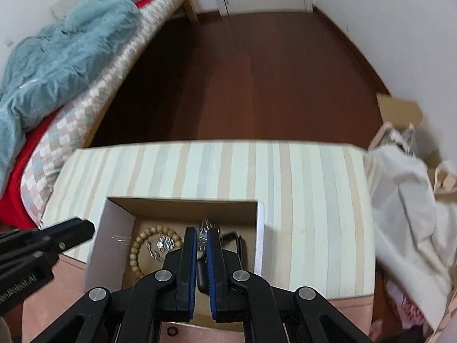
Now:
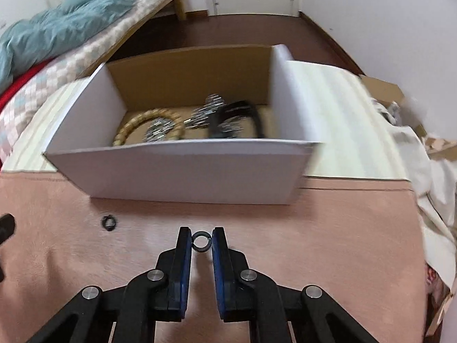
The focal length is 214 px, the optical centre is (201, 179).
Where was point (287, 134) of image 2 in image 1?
hidden
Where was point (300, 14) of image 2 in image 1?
[314, 9]
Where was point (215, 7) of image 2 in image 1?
[227, 6]
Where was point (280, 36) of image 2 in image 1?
[294, 37]
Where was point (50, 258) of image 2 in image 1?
hidden
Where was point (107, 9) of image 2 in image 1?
[108, 40]
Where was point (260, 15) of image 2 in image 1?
[273, 12]
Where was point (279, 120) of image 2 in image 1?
hidden
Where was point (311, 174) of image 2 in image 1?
hidden
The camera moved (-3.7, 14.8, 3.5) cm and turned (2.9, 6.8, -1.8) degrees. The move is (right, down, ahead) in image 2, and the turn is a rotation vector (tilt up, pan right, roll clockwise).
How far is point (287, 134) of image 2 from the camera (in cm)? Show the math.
Match in image 1: hidden, so can't triangulate
Depth ≈ 14.7 cm
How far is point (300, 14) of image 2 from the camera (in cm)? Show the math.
Match in image 1: (314, 9)
Lens distortion: too large to triangulate
Depth ≈ 153.7 cm
